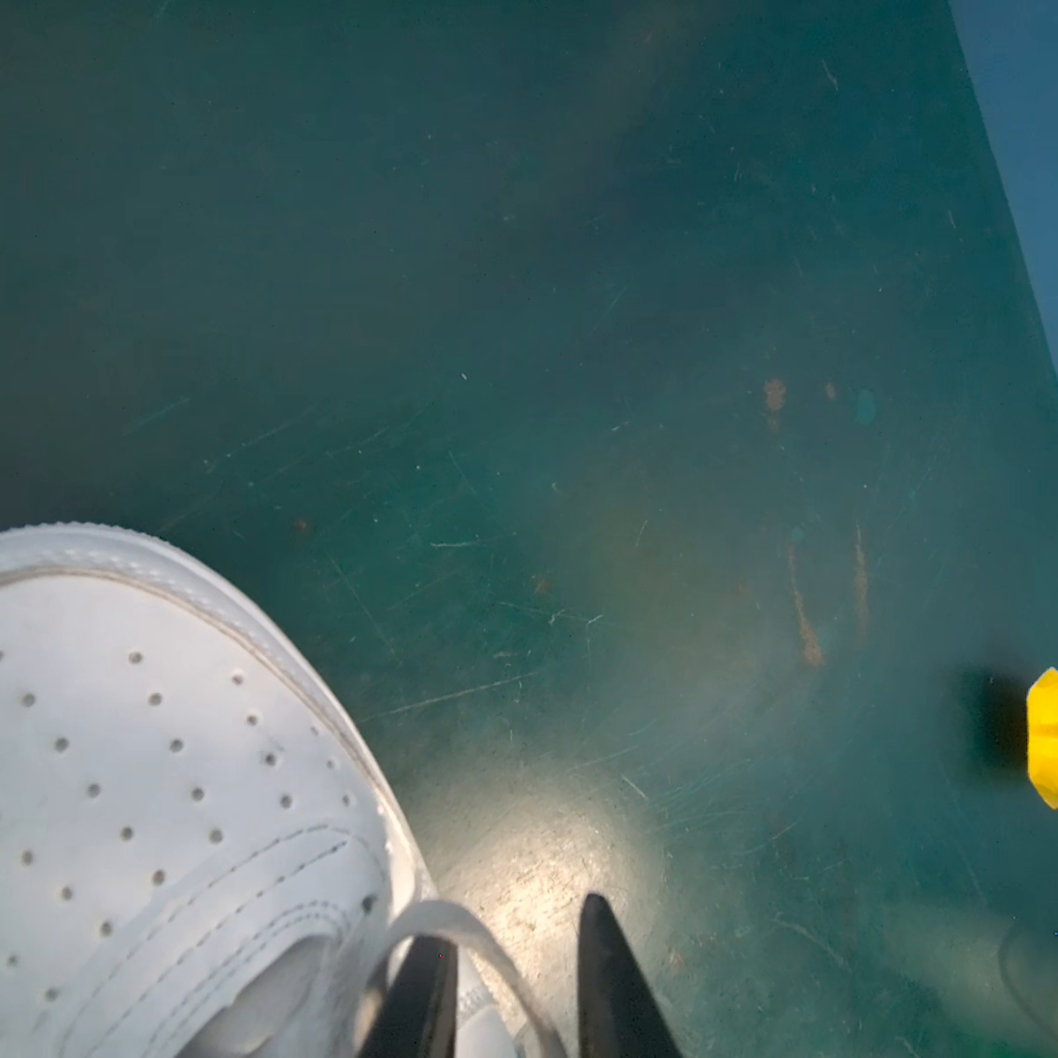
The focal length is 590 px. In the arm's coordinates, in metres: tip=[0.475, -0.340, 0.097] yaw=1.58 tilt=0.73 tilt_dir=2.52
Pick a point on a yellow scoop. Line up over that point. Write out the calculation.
Yellow scoop: at (1055, 737)
Where the gripper would land: (372, 793)
Error right in the picture ≈ 0.399 m
Error up in the picture ≈ -0.014 m, after correcting for the viewing angle (in raw pixels, the point is above the landing spot)
Picture right, in the arm's axes = (cos(yaw), sin(yaw)) = (cos(1.58), sin(1.58)) = (-0.009, 1.000)
Picture up, in the arm's axes = (-sin(yaw), cos(yaw)) = (-1.000, -0.009)
Move = error right * picture right + error up * picture up = 0.399 * (-0.009, 1.000) + (-0.014) * (-1.000, -0.009) = (0.010, 0.399) m
Goal = tip + move = (0.475, -0.340) + (0.010, 0.399) = (0.485, 0.059) m
Distance to move = sqrt(0.010^2 + 0.399^2) = 0.399 m
Lined up already (within 0.02 m)? 0.399 >= 0.02, so no
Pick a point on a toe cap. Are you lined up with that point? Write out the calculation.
Toe cap: at (94, 778)
Where the gripper would land: (372, 793)
Error right in the picture ≈ -0.061 m
Error up in the picture ≈ 0.018 m
Picture right, in the arm's axes = (cos(yaw), sin(yaw)) = (cos(1.58), sin(1.58)) = (-0.009, 1.000)
Picture up, in the arm's axes = (-sin(yaw), cos(yaw)) = (-1.000, -0.009)
Move = error right * picture right + error up * picture up = -0.061 * (-0.009, 1.000) + 0.018 * (-1.000, -0.009) = (-0.017, -0.061) m
Goal = tip + move = (0.475, -0.340) + (-0.017, -0.061) = (0.458, -0.401) m
Distance to move = sqrt((-0.017)^2 + (-0.061)^2) = 0.063 m
Lined up (within 0.02 m)? 0.063 >= 0.02, so no
